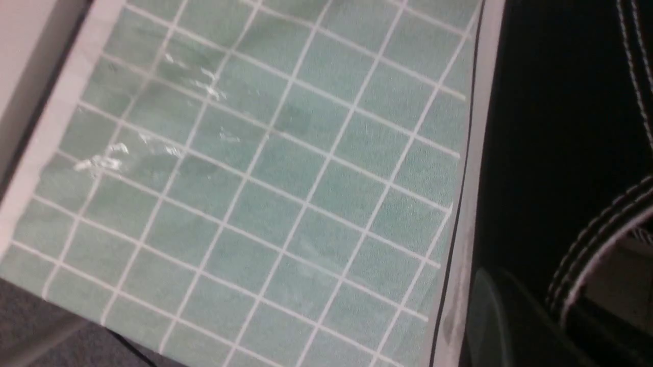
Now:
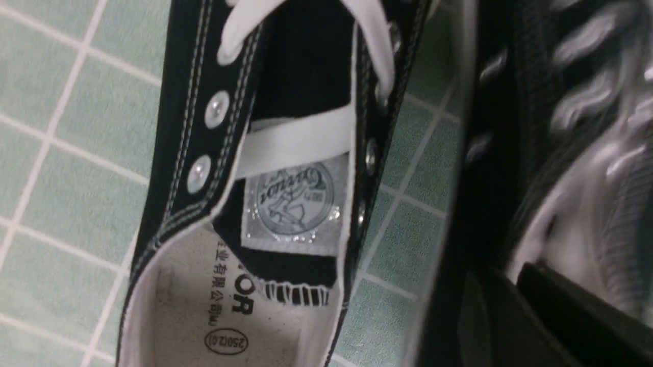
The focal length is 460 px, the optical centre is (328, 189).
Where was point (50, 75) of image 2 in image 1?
[334, 119]
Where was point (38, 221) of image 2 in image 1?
[320, 202]
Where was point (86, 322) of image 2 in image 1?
[342, 264]
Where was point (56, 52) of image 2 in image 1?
[339, 106]
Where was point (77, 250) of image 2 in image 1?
[341, 220]
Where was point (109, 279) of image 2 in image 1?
[358, 238]
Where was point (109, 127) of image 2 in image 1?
[365, 148]
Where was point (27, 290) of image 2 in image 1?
[310, 243]
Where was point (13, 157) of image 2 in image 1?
[309, 165]
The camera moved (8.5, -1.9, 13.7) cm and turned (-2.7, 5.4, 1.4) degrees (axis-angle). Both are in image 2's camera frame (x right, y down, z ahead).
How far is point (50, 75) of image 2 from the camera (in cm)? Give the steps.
Match in image 1: (334, 119)
Lens distortion: small
Corrected for the turn = (334, 119) rotated by (2.7, -5.4, -1.4) degrees = (288, 97)
Shift in x = 288 - 50 = 238 px
Pixels from centre = 288 - 328 = -40 px
Depth = (focal length × move right - pixels from centre × move ahead) / shift = (460 × 8.5 - (-40) × 13.7) / 238 = (3910 - (-548)) / 238 = 4458 / 238 = 18.7 cm
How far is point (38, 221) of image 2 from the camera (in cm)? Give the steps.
Match in image 1: (320, 202)
Lens distortion: small
Corrected for the turn = (320, 202) rotated by (2.7, -5.4, -1.4) degrees = (276, 181)
Shift in x = 276 - 38 = 238 px
Pixels from centre = 276 - 328 = -52 px
Depth = (focal length × move right - pixels from centre × move ahead) / shift = (460 × 8.5 - (-52) × 13.7) / 238 = (3910 - (-712.4)) / 238 = 4622.4 / 238 = 19.4 cm
